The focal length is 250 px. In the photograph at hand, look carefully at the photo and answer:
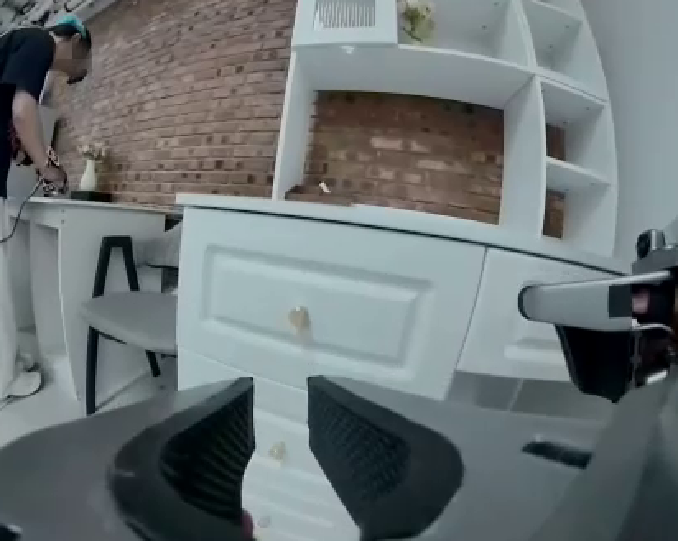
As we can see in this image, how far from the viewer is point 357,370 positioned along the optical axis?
29.6 centimetres

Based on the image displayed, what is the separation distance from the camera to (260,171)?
95.0 centimetres

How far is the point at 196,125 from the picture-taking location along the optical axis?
946 mm

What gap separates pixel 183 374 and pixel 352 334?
277mm

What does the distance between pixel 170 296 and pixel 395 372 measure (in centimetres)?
80.5

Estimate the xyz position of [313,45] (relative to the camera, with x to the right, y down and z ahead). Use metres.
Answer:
(-0.040, -0.645, 0.561)

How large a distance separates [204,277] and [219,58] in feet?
4.14

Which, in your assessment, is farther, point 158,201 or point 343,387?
point 158,201

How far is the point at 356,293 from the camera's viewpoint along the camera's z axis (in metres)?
0.28

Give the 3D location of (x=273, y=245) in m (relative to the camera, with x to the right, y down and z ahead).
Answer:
(-0.077, -0.030, 0.289)

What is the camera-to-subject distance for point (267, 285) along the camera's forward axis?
299 mm

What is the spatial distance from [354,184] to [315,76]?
1.365 ft

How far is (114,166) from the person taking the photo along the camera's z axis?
3.357 ft

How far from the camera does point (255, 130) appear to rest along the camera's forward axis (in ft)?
3.05

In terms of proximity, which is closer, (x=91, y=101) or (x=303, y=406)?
(x=303, y=406)

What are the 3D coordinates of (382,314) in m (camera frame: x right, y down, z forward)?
(0.050, 0.050, 0.285)

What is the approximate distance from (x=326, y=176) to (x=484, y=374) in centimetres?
83.5

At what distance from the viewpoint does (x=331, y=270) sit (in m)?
0.29

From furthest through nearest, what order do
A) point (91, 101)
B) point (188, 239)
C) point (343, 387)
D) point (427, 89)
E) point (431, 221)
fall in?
1. point (91, 101)
2. point (427, 89)
3. point (188, 239)
4. point (431, 221)
5. point (343, 387)

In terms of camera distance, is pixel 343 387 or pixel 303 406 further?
pixel 303 406

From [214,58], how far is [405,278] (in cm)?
139.1

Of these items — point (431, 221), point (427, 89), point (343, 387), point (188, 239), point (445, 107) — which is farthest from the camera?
point (445, 107)

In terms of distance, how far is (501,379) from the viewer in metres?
0.29
